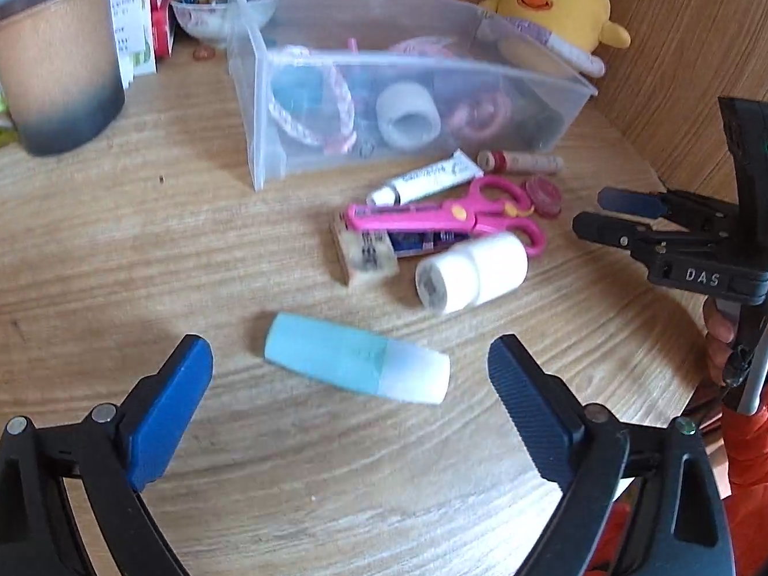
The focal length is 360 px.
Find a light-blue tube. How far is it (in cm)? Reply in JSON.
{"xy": [357, 367], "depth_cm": 12.3}
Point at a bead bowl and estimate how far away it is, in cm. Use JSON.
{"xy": [212, 10], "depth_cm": 22.6}
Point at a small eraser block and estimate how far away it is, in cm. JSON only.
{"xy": [365, 254], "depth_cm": 15.8}
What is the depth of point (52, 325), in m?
0.115
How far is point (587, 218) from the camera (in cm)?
18.6
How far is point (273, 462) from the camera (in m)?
0.108
